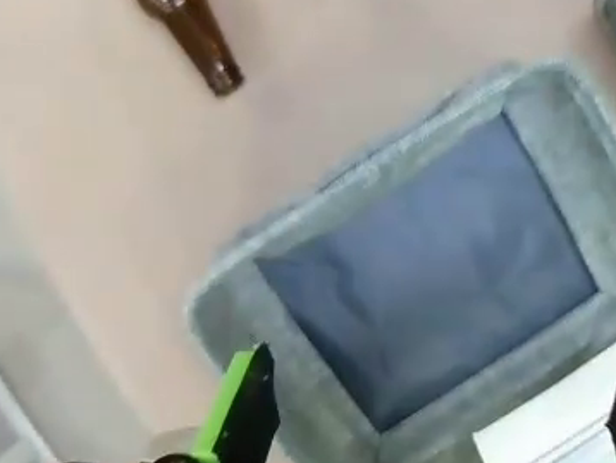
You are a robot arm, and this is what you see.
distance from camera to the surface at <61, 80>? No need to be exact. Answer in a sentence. The camera's distance to the surface at <61, 80> comes out to 489 mm.
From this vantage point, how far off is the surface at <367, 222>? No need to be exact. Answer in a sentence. From where the picture was taken, the surface at <367, 222> is about 462 mm away.
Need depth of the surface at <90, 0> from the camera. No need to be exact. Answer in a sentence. The estimated depth of the surface at <90, 0> from the camera is 478 mm.
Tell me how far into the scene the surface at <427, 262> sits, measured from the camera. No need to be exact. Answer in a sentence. The depth of the surface at <427, 262> is 460 mm.
